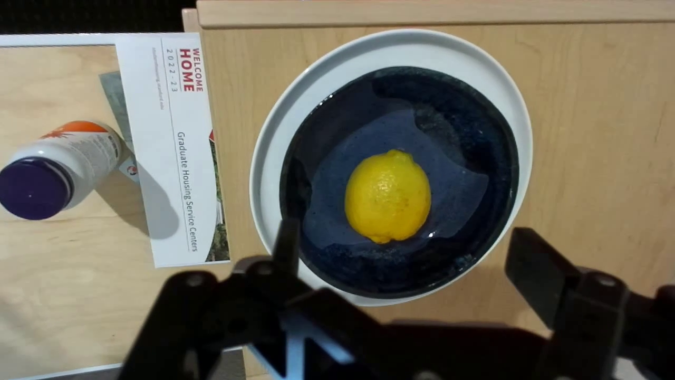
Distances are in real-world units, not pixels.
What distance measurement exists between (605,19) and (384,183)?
0.260 metres

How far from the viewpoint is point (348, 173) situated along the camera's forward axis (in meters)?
0.334

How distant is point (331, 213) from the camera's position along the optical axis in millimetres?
344

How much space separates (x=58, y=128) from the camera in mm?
307

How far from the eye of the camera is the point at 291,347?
9.7 centimetres

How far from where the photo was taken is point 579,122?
38.6 centimetres

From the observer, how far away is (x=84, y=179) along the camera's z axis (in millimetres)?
273

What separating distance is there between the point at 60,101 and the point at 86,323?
0.232m

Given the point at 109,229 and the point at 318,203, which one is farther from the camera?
the point at 109,229

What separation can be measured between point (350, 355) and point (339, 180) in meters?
0.260

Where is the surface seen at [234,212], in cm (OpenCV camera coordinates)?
(-9.5, 1.9, 35.2)

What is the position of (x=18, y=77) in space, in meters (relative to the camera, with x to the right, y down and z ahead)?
(-0.254, -0.091, 0.306)

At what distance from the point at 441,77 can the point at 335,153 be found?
10.2cm

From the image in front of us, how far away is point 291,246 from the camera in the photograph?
132 mm

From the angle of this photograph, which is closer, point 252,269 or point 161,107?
point 252,269

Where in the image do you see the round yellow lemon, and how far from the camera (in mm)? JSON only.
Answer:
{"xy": [387, 196], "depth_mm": 294}

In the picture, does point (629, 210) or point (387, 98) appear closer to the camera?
point (387, 98)

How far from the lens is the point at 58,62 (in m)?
0.308
